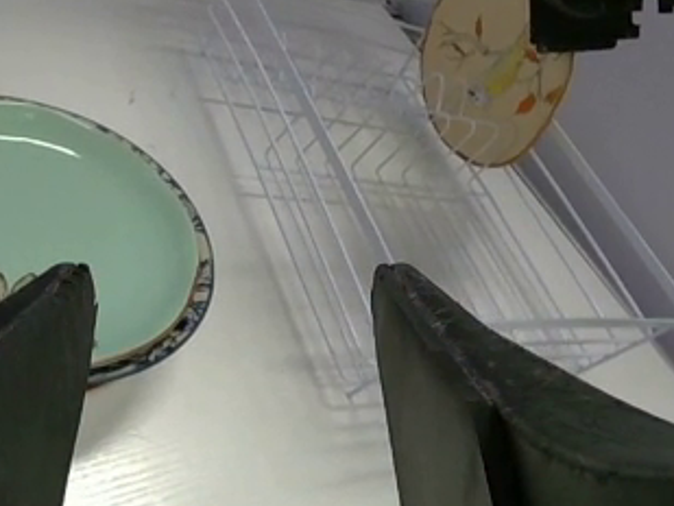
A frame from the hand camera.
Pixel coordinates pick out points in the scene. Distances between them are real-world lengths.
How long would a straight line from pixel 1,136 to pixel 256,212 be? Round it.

around 21 cm

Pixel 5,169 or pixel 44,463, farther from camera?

pixel 5,169

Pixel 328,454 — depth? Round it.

around 54 cm

